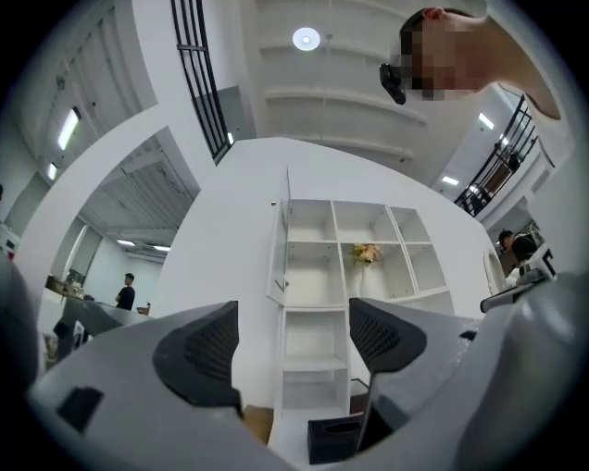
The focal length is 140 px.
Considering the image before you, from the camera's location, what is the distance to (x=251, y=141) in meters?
2.036

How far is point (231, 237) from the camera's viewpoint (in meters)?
1.018

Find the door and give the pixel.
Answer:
(278, 249)

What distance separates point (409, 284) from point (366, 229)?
541 millimetres

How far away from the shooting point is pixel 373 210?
932mm

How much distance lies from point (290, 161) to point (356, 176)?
80.8cm

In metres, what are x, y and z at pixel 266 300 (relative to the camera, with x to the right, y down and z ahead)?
(-0.167, 0.385, 0.777)

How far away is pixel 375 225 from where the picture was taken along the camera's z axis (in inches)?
39.72

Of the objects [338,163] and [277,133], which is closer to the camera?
[338,163]

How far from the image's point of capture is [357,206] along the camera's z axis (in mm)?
917

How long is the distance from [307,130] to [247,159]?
132.51 inches

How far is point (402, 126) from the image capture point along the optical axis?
10.299ft

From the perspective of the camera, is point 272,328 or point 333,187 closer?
point 272,328

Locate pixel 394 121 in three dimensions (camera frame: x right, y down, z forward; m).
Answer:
(3.167, -3.632, 3.116)

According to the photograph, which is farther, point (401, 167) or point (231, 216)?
point (401, 167)

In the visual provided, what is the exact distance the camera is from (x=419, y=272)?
31.03 inches

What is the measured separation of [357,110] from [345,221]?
14.575 feet

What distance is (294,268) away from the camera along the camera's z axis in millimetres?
884
